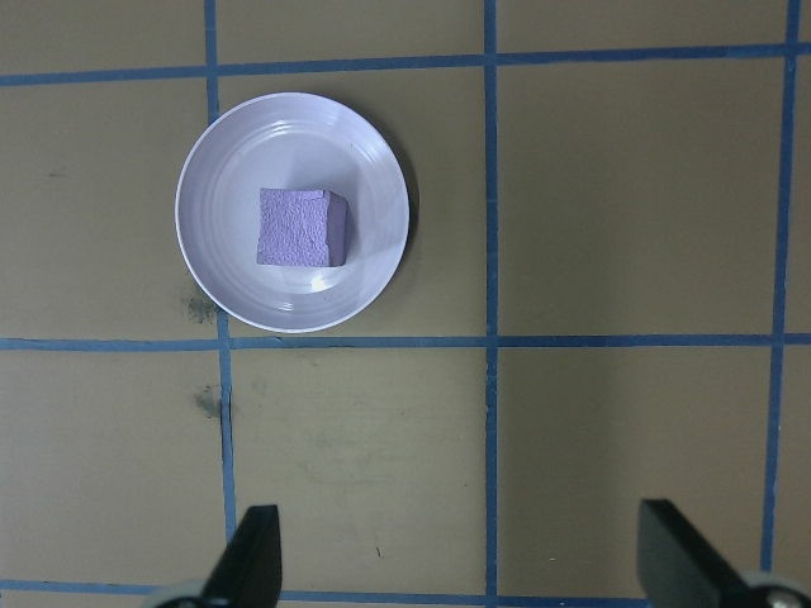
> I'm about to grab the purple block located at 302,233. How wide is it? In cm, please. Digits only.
6.7
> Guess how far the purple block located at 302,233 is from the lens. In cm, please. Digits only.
45.7
